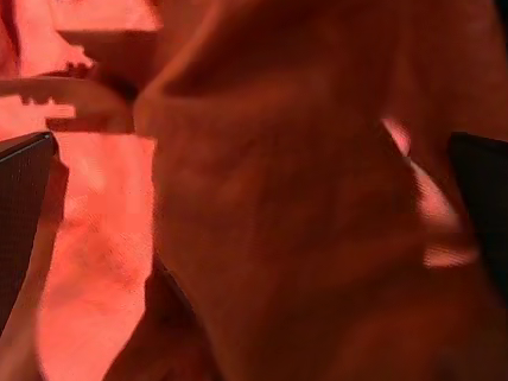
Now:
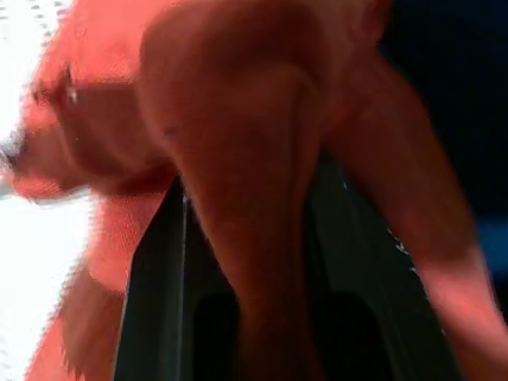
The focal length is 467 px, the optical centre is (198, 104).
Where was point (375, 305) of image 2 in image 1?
on the gripper
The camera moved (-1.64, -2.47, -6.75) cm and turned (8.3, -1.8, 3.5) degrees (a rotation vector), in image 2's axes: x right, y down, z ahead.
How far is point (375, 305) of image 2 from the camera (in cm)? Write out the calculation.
In image 1: it moves with the camera, so can't triangulate
Depth by eye ≈ 7.1 cm
